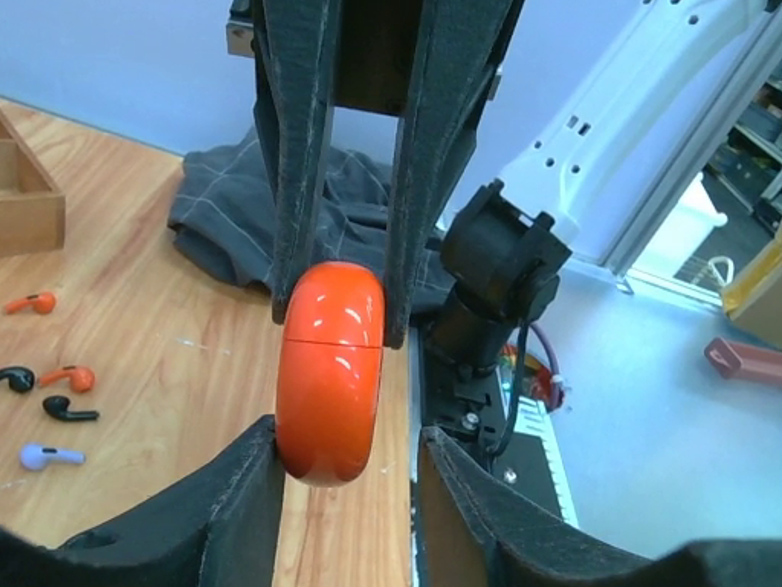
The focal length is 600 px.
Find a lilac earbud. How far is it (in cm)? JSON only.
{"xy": [34, 456], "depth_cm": 32.6}
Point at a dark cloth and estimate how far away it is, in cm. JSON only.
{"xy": [222, 219], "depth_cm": 49.3}
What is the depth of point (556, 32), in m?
0.639
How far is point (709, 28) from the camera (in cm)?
37.1
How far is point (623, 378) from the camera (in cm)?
60.1
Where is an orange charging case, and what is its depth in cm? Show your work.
Pixel: (330, 367)
Opposite edges: (318, 485), (340, 263)
Apparent size = √((340 − 318)² + (485 − 263)²) = 223 px
Physical size ≈ 4.5 cm
Depth = focal length × physical size ÷ apparent size = 600 × 4.5 ÷ 223 = 12.1 cm
